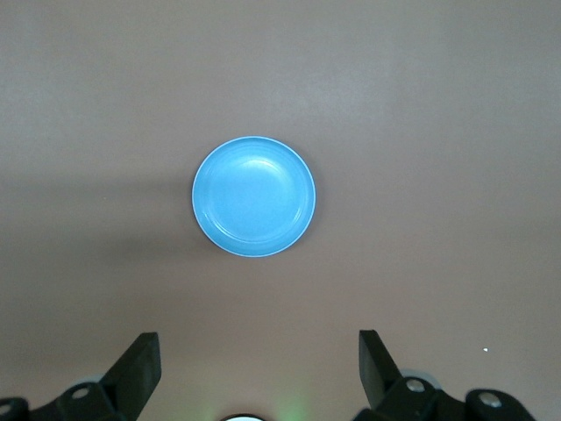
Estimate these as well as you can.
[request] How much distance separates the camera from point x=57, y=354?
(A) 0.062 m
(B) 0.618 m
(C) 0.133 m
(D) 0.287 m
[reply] B
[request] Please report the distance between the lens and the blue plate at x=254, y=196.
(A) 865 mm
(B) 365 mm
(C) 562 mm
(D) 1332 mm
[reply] C
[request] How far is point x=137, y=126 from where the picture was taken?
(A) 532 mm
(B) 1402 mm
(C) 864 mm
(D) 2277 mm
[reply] A
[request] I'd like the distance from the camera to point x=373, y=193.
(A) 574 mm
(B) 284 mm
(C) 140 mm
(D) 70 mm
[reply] A
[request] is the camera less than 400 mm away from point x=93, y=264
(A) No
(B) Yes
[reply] A
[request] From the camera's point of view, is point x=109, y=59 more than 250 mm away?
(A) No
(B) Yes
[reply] B
